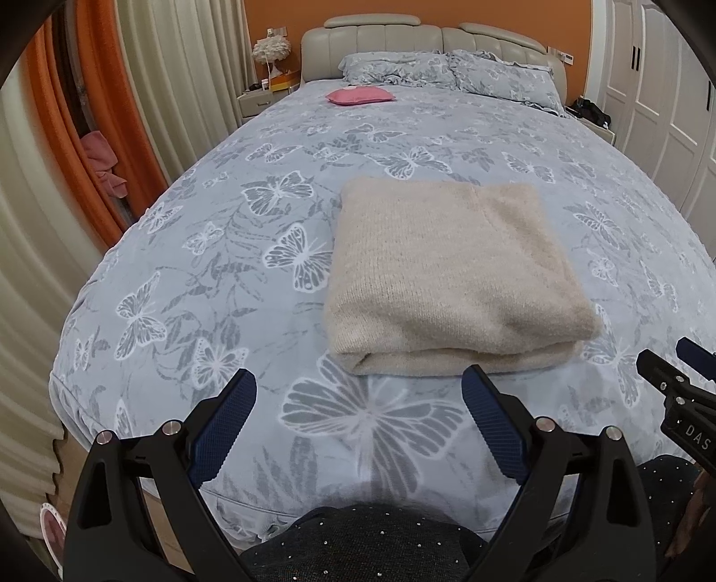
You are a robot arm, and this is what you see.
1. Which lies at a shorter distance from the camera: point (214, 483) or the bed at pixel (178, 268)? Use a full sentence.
In this photo, of point (214, 483) and the bed at pixel (178, 268), the one closer to the camera is point (214, 483).
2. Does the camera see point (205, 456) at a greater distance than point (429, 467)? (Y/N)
N.
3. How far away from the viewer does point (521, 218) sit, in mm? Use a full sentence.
In camera coordinates, point (521, 218) has a depth of 251 mm.
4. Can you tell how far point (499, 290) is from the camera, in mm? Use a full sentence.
In camera coordinates, point (499, 290) has a depth of 187 mm.
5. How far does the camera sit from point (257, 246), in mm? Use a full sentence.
In camera coordinates, point (257, 246) has a depth of 345 mm.
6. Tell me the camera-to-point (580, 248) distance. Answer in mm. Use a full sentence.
In camera coordinates, point (580, 248) has a depth of 315 mm.
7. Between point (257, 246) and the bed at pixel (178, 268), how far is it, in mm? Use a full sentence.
The straight-line distance between the bed at pixel (178, 268) and point (257, 246) is 125 mm.
